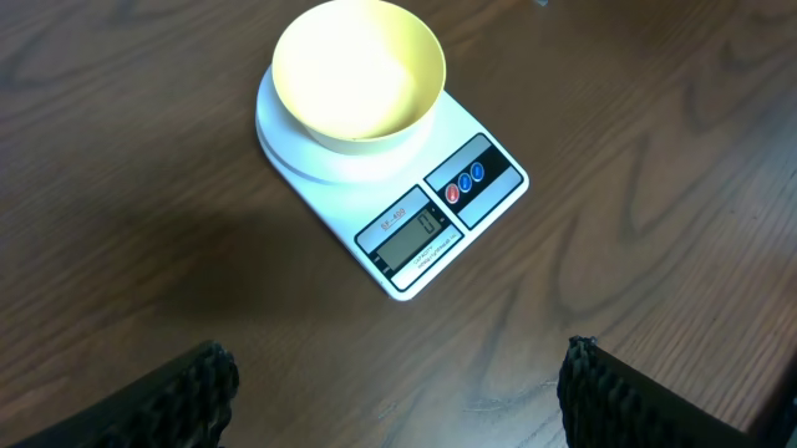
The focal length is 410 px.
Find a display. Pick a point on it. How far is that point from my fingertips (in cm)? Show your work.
Where the fingertips would meet: pixel (398, 366), depth ≈ 9.5 cm
Display: pixel (421, 228), depth ≈ 31.4 cm
Ahead = object depth - fingertip depth = 31.4 - 9.5 = 21.9 cm
Right of the fingertips ≈ 1.6 cm
Down from the fingertips ≈ -3.0 cm
Distance = √(ahead² + right² + down²) = √(21.9² + 1.6² + (-3.0)²) = 22.2 cm
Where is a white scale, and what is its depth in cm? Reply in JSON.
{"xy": [407, 200], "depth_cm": 31.7}
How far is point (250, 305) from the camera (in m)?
0.30
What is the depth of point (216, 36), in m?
0.38
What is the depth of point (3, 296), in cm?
29.2
